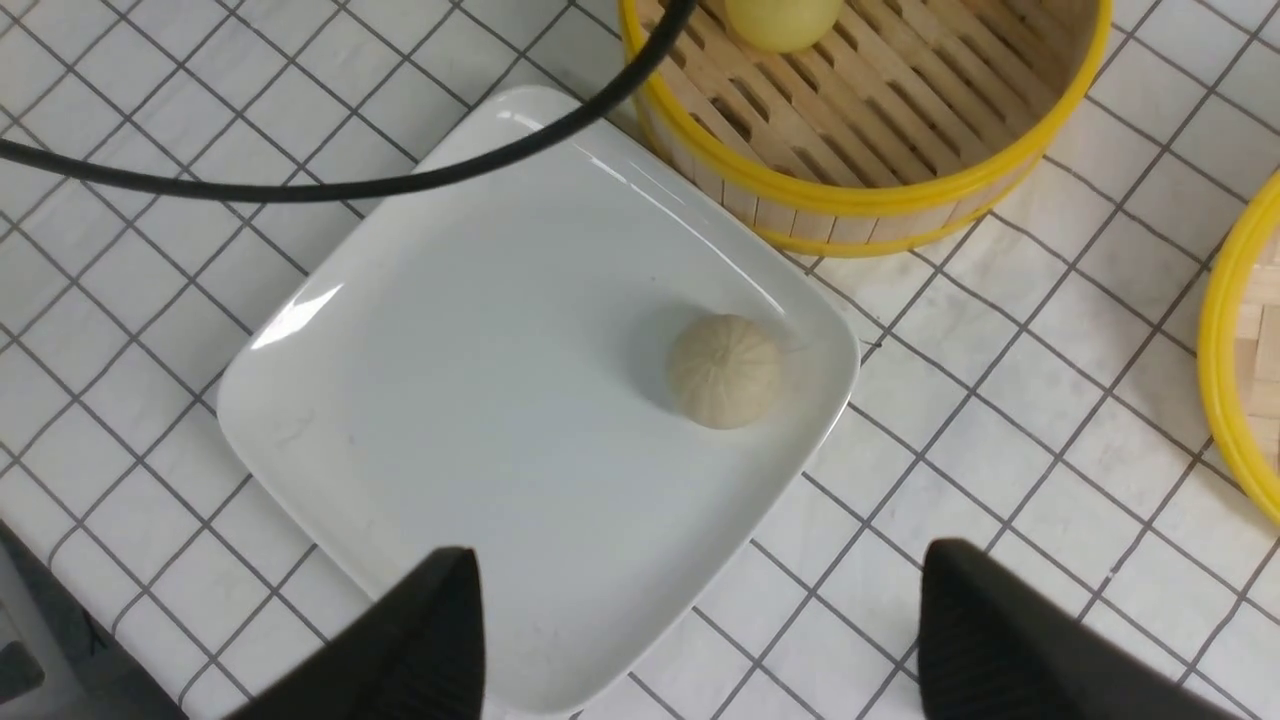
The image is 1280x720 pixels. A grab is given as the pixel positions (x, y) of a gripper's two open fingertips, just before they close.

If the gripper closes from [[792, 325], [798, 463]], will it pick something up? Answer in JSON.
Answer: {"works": false, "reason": "slips"}

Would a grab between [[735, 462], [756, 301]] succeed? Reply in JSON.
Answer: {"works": true}

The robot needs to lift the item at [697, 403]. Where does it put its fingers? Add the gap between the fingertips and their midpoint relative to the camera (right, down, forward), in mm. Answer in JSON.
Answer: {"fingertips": [[645, 375], [801, 380]], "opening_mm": 72, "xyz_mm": [38, 4, 417]}

